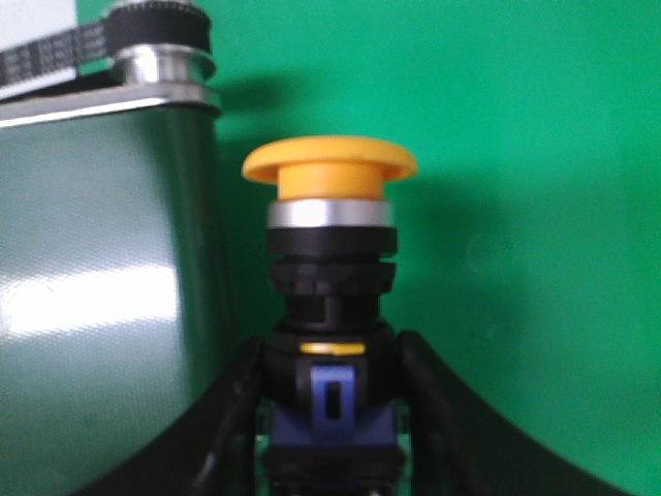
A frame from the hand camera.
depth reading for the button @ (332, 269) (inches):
3.8
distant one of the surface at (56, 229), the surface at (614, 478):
surface at (614, 478)
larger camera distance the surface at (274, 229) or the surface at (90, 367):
surface at (90, 367)
